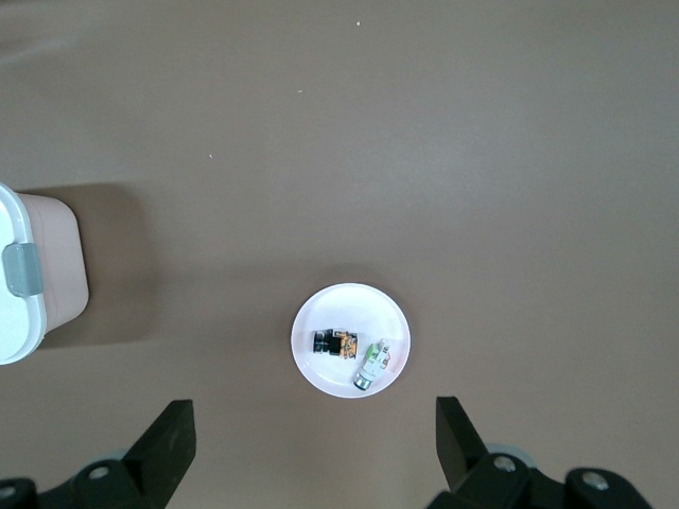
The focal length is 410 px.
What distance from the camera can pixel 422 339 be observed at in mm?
654

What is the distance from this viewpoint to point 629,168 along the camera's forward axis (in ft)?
2.01

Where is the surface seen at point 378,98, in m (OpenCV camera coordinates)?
(0.055, -0.237, 0.612)

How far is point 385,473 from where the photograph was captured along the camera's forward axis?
2.240 feet

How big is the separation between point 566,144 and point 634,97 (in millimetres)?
118

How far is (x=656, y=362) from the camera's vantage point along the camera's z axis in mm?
644

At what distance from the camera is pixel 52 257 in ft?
1.86

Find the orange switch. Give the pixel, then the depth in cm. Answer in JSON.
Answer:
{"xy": [338, 344], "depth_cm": 63.1}

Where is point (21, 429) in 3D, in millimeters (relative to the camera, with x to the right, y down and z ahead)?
(-547, 297, 696)

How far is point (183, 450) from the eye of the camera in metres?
0.14

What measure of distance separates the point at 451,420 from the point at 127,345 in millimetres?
673

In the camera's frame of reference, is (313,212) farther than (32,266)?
Yes

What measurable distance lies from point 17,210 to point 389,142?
500mm

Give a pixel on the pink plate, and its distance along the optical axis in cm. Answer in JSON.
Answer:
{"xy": [346, 308], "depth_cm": 64.6}

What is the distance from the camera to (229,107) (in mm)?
621

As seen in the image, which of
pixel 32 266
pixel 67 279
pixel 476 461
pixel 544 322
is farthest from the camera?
pixel 544 322

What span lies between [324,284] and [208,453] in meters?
0.35

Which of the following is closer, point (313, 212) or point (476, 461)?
point (476, 461)

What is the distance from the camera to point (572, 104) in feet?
1.98
